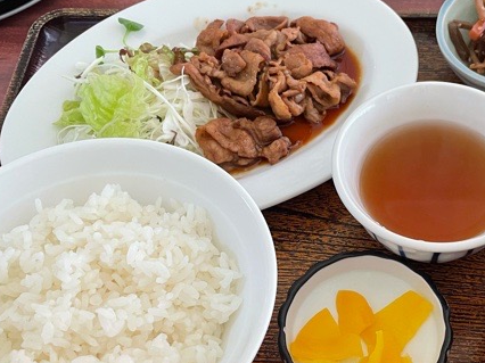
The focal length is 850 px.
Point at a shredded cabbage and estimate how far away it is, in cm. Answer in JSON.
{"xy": [136, 101], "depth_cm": 47.7}
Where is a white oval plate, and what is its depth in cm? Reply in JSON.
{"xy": [185, 26], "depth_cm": 51.2}
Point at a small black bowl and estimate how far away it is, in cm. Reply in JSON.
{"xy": [378, 293], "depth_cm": 39.6}
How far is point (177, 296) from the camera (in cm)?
36.4
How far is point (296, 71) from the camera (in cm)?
46.8
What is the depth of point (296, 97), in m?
0.461
